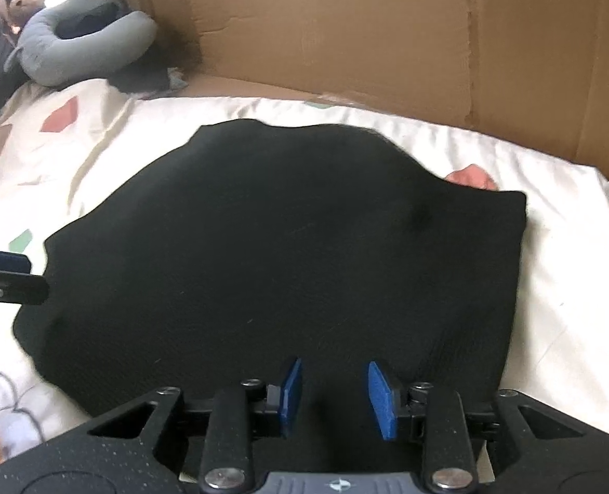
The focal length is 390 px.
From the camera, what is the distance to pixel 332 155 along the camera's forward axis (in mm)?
278

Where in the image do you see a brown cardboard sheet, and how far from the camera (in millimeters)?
[450, 37], 315 millimeters

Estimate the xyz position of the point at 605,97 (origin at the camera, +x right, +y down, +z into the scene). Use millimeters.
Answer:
(248, -134, 236)

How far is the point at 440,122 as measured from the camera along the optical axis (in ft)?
1.278

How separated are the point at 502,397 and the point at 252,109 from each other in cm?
42.9

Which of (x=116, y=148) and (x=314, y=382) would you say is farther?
(x=116, y=148)

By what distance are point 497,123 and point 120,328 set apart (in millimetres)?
371

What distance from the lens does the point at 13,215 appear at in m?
0.387

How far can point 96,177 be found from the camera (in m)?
0.398

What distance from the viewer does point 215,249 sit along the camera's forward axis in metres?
0.244

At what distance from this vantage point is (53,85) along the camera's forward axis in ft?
1.702

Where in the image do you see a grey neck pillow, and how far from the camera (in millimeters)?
(81, 40), 502 millimeters

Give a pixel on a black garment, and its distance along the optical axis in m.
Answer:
(283,255), 0.234 m

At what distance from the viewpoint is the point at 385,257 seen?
0.718 ft

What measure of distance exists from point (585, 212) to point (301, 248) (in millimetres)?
216

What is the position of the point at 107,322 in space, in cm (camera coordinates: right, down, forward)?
(-12.5, 4.5, 21.9)

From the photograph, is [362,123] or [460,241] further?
[362,123]

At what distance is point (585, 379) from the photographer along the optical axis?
16.4 cm

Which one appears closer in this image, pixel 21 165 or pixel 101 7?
pixel 21 165

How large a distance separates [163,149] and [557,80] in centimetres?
40.2
